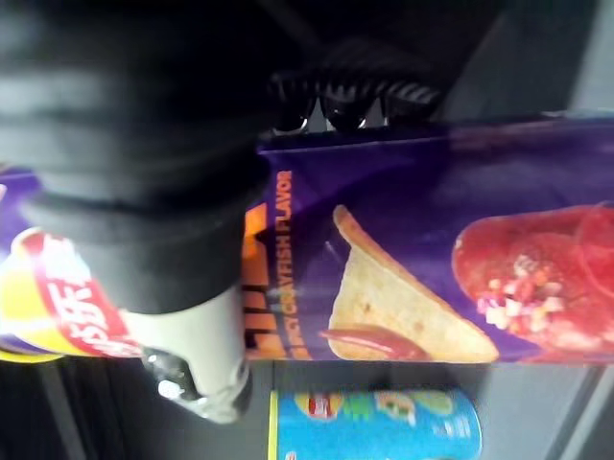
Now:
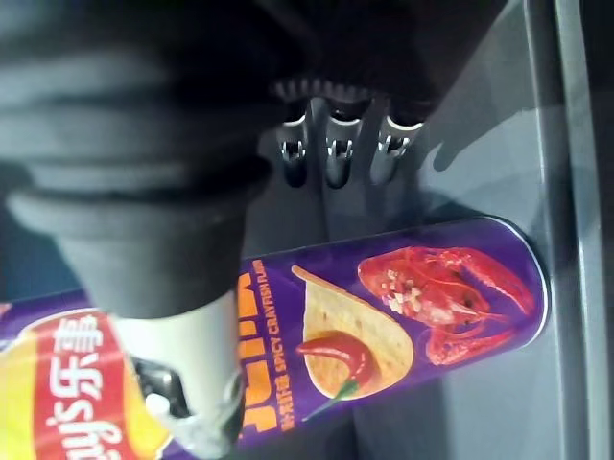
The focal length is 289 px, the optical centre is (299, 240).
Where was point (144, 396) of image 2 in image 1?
on the gripper
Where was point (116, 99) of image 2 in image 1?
on the gripper
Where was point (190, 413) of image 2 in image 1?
on the gripper
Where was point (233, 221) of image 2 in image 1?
on the gripper
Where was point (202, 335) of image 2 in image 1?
on the gripper
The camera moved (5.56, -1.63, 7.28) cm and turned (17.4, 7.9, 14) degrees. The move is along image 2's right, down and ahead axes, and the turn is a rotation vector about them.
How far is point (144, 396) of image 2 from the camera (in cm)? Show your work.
Same point in image 1: it moves with the camera, so can't triangulate
Estimated depth ≈ 7.2 cm
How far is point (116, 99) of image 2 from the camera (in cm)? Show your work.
Same point in image 1: it moves with the camera, so can't triangulate
Estimated depth ≈ 4.4 cm
